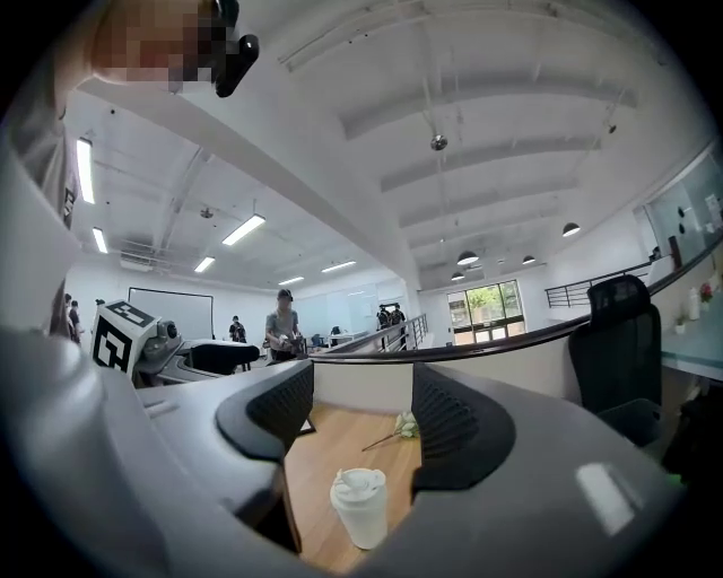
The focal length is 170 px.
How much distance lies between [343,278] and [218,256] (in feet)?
14.555

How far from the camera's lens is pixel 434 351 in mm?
729

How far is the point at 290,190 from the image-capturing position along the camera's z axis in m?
1.102

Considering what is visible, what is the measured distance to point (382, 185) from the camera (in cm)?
313.9

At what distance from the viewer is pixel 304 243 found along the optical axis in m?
5.014

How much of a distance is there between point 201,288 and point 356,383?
20.171 feet

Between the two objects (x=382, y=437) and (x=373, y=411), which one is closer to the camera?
(x=382, y=437)

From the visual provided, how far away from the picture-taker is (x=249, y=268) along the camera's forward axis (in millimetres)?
5742

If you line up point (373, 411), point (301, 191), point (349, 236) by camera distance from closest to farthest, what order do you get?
point (373, 411) < point (301, 191) < point (349, 236)

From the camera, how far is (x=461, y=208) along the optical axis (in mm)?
3825

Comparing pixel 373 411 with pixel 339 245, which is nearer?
pixel 373 411

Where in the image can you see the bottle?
[358,507]

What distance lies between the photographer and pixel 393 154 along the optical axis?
2.450 m

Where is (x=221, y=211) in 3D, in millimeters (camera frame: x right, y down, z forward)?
(-2945, -1532, 2876)

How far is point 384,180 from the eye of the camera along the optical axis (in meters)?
3.067

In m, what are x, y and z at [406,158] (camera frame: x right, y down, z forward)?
(0.790, -2.196, 2.552)

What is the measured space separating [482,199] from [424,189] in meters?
1.809

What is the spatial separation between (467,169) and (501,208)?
2138 millimetres
